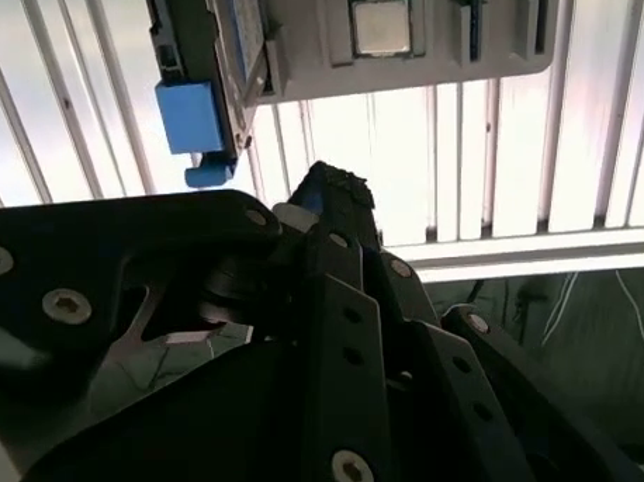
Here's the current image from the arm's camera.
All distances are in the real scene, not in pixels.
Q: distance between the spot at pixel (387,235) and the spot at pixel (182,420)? 14.0 inches
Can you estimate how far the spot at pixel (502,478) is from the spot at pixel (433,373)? 0.8 inches
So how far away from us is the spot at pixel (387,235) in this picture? 16.4 inches
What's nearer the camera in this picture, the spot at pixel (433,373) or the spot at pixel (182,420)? The spot at pixel (182,420)
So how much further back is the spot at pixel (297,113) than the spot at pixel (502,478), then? 11.6 inches
